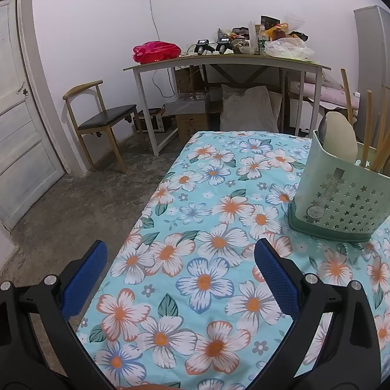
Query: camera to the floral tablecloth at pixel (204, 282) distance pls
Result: 0.205 m
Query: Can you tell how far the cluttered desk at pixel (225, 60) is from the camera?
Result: 0.761 m
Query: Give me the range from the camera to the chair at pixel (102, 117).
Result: 1.143 m
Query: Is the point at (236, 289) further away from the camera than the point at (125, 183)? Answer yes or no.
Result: no
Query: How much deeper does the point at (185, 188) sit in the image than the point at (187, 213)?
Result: 0.046 m
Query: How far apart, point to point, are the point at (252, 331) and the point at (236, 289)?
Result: 0.056 m
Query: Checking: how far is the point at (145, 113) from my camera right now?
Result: 1.184 m
